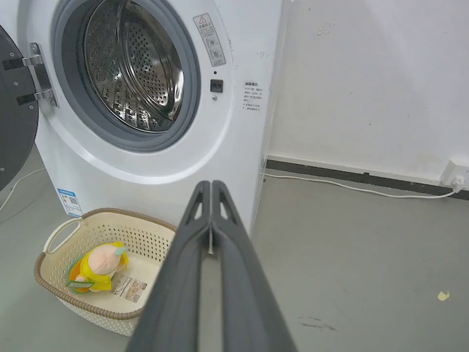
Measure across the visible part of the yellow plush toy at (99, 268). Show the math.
Actual size ≈ 8.0 cm
Endpoints: (83, 256), (111, 277)
Size in pixels = √((111 − 83)² + (277 − 256)²) = 35 px
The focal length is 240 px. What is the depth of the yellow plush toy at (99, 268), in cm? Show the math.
Distance = focal length × actual size / size in pixels = 240 × 8.0 / 35 = 54.9 cm
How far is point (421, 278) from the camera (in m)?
0.614
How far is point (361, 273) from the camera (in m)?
0.639
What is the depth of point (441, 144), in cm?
80.4
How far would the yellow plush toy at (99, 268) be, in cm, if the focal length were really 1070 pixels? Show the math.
Distance = focal length × actual size / size in pixels = 1070 × 8.0 / 35 = 244.6 cm
